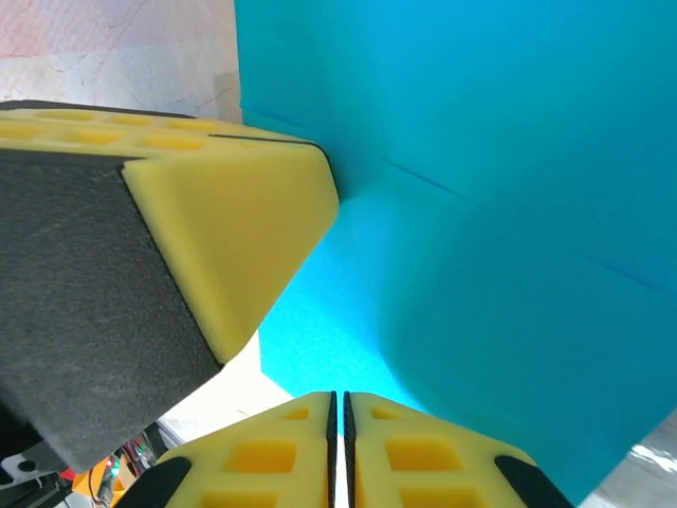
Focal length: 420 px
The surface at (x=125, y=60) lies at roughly 12.5 centimeters from the camera.
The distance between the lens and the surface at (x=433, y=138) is 6.9 centimeters.
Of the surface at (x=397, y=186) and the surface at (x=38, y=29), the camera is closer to the surface at (x=397, y=186).
